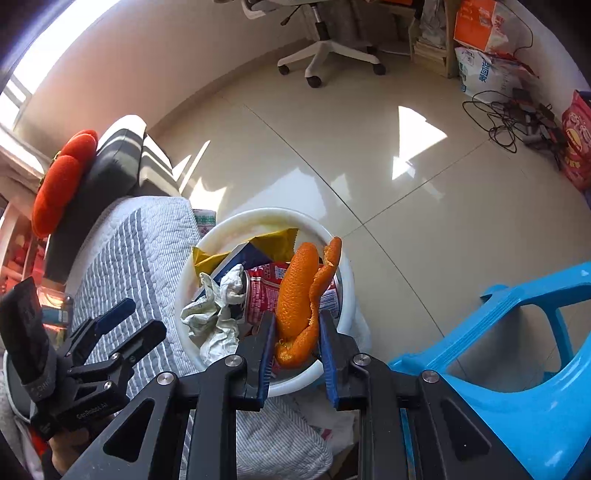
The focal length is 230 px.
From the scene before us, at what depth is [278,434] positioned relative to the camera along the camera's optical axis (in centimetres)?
20.9

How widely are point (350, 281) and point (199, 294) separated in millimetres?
153

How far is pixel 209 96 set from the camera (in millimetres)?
1138

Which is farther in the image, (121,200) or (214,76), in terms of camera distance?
(214,76)

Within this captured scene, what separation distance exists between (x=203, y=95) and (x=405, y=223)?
1.46 meters

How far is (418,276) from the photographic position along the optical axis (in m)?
0.45

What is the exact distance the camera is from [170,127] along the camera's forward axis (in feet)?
3.76

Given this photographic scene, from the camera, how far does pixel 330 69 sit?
2.802 ft

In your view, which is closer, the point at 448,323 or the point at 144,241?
the point at 144,241

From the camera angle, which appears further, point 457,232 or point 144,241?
point 457,232

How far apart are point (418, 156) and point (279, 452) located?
0.74 meters

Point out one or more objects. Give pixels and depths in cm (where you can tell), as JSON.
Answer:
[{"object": "bin", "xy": [184, 291], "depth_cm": 23.1}, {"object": "long orange peel", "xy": [295, 287], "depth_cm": 12.0}, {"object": "blue plastic stool", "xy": [517, 350]}]

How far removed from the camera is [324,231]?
20.9cm

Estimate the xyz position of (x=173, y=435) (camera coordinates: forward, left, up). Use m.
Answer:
(0.047, 0.038, -0.054)

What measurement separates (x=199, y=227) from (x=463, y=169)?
0.70 metres

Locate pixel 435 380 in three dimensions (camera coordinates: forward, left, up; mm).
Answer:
(61, -49, -43)

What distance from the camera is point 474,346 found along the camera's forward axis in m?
0.35

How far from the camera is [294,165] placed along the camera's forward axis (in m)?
0.67
